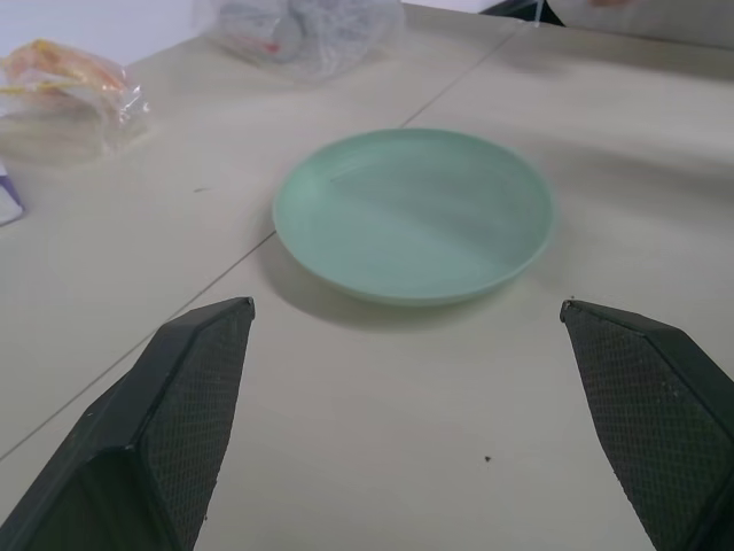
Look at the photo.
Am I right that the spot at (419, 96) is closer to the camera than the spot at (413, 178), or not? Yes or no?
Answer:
no
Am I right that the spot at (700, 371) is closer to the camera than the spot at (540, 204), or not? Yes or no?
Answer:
yes
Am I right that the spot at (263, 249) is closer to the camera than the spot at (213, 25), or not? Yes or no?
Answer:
yes
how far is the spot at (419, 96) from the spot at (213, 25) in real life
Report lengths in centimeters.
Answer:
29.1
